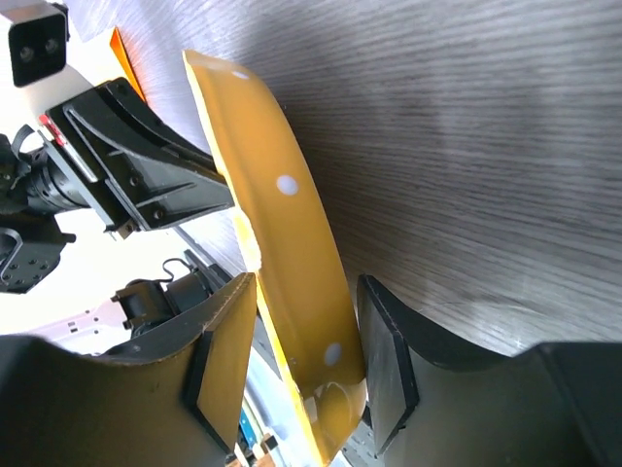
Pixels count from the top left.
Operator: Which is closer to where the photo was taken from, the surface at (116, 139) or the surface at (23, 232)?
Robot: The surface at (116, 139)
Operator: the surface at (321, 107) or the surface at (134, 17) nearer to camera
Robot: The surface at (321, 107)
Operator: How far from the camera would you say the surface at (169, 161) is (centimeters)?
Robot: Approx. 23.6 centimeters
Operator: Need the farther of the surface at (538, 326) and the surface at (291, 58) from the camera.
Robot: The surface at (291, 58)
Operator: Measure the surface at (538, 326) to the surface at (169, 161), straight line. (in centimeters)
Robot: Approx. 21.2 centimeters
